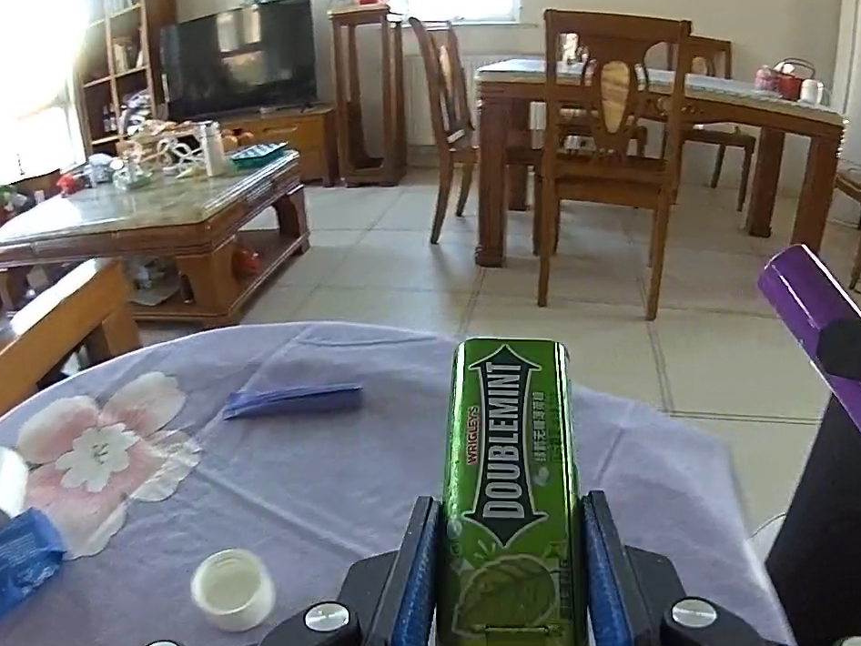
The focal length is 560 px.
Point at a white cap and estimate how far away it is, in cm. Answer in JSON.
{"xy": [233, 590], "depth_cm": 21.1}
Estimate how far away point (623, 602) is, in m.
0.075
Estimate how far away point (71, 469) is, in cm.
27.3
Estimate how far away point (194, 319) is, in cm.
174.4
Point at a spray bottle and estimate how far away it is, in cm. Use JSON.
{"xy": [811, 297], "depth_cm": 16.3}
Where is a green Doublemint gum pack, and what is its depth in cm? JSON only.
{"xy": [511, 494], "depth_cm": 10.2}
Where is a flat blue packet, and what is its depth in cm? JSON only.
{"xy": [292, 398], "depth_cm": 32.9}
